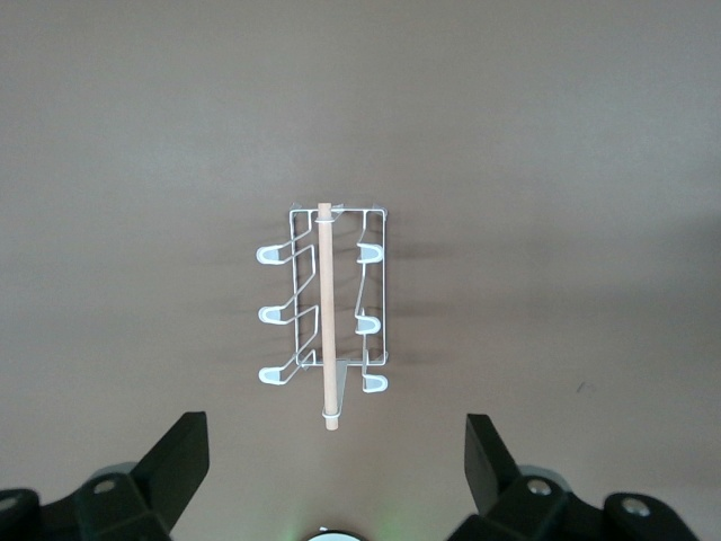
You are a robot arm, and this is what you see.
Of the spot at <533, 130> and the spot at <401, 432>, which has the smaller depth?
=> the spot at <533, 130>
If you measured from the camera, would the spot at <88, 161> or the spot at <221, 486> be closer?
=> the spot at <88, 161>
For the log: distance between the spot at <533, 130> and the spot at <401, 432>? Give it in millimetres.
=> about 480 millimetres
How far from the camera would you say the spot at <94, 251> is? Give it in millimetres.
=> about 635 millimetres
